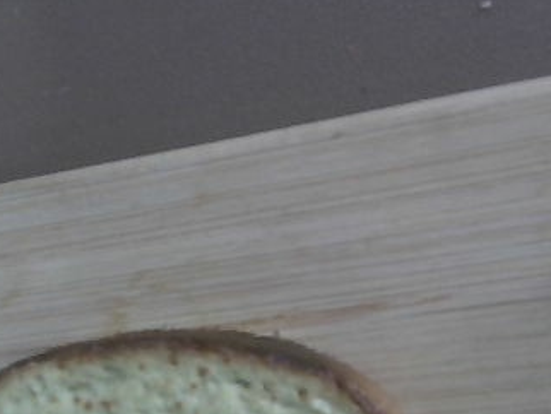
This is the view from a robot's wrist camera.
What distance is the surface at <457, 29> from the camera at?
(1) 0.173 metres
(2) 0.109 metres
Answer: 1
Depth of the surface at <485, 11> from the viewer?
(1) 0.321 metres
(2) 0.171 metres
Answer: 2
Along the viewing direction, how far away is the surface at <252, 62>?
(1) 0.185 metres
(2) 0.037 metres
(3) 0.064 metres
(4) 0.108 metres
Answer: 1
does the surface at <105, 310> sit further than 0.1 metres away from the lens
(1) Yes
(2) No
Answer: 1
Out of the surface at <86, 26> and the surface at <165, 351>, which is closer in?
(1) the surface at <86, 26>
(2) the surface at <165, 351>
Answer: 2
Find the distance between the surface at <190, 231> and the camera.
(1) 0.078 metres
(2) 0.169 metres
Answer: 2
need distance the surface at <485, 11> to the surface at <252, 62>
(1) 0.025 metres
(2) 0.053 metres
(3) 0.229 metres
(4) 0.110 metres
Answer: 2
